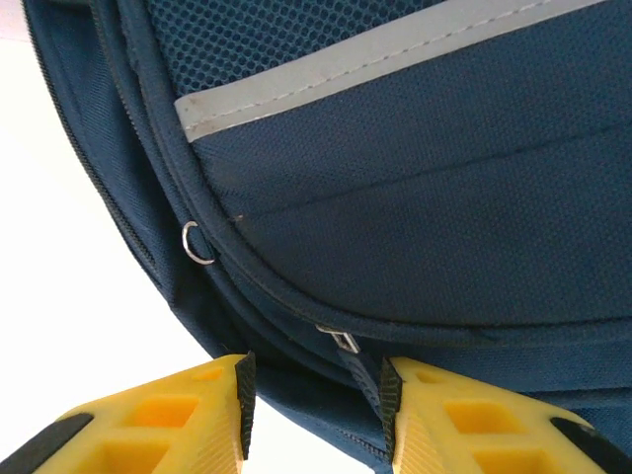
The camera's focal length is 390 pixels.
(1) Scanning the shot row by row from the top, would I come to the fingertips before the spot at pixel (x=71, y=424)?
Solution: yes
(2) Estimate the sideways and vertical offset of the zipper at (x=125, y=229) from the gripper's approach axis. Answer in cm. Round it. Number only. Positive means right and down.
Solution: (-5, -3)
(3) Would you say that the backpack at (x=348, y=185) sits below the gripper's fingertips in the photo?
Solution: no
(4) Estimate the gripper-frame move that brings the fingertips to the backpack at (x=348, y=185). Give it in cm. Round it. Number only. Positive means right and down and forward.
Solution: (1, -5, 1)
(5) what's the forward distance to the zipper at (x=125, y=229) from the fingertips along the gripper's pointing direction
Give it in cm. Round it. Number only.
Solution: 2
